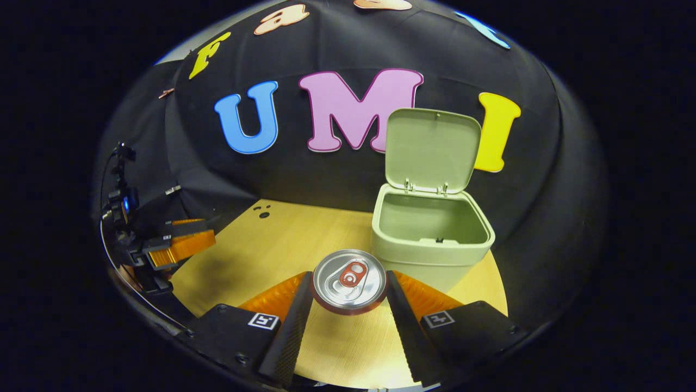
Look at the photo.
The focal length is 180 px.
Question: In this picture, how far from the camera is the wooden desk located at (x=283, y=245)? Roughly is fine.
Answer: ~58 cm

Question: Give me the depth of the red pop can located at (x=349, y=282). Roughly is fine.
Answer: ~12 cm

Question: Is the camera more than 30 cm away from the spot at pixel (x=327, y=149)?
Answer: yep

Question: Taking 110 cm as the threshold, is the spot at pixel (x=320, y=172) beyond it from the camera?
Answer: nope

